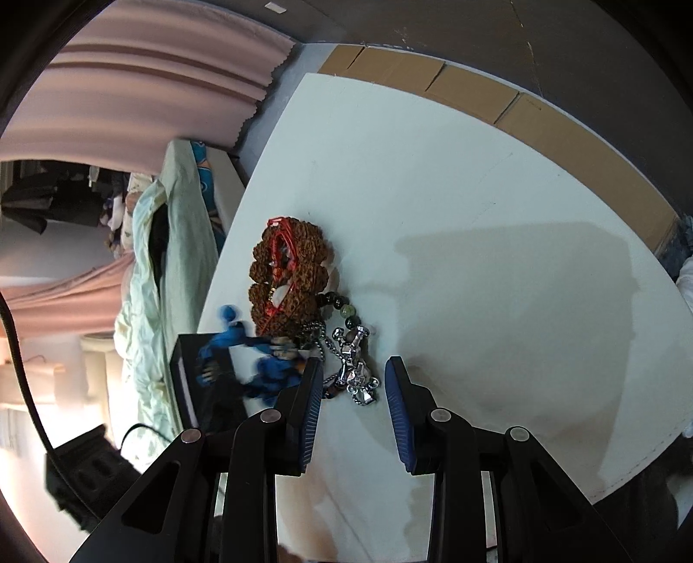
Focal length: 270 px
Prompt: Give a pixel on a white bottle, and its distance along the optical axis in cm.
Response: I don't see the white bottle anywhere in the frame.

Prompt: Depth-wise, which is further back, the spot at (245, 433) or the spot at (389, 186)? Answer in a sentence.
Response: Seen from the camera, of the spot at (245, 433) and the spot at (389, 186) the further one is the spot at (389, 186).

